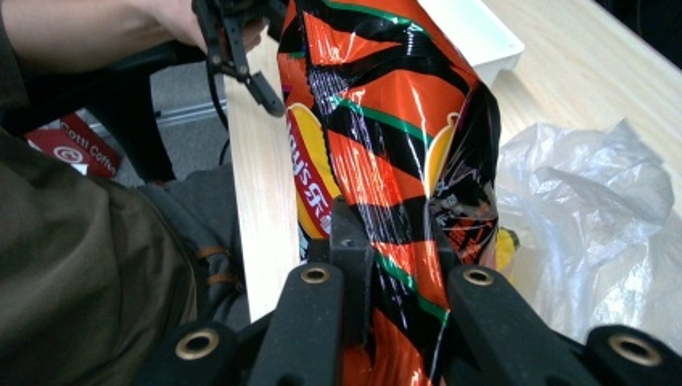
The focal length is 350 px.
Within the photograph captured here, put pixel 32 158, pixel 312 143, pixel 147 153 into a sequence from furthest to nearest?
pixel 147 153 → pixel 32 158 → pixel 312 143

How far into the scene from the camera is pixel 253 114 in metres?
0.489

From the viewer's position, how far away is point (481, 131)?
0.103 m

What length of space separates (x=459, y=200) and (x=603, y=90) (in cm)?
49.2

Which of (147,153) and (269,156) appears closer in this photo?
(269,156)

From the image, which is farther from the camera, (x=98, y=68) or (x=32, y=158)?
(x=98, y=68)

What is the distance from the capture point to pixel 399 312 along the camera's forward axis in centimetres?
7.7

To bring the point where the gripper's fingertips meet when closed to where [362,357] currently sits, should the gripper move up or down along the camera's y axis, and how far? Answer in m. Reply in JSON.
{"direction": "down", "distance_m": 0.032}

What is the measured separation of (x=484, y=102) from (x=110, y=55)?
1.617 feet

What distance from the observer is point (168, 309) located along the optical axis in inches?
15.42

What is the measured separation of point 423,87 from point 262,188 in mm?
354

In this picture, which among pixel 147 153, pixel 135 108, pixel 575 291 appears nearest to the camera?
pixel 575 291

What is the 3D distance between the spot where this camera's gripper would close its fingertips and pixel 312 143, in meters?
0.031

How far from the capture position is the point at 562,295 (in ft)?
0.981

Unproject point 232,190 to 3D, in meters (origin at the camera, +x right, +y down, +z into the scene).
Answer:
(-0.162, -0.003, 0.525)

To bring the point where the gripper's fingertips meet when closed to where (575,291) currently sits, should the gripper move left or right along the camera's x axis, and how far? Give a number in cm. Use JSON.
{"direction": "right", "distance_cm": 19.3}

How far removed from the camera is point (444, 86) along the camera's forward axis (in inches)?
3.47

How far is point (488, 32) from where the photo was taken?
1.438 feet

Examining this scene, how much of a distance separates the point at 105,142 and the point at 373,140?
4.751 ft

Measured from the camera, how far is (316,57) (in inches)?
3.94

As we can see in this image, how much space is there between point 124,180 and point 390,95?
1.404m

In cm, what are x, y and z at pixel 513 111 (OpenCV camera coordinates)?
(22.4, -10.5, 45.0)

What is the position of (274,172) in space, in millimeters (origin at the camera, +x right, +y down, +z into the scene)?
(-82, -25, 433)

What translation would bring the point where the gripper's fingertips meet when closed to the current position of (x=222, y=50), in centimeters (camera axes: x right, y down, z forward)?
(-10.7, -12.5, 17.8)

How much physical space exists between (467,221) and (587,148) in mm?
282

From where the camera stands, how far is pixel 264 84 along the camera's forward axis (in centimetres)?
29.6

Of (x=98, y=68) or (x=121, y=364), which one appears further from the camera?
(x=98, y=68)
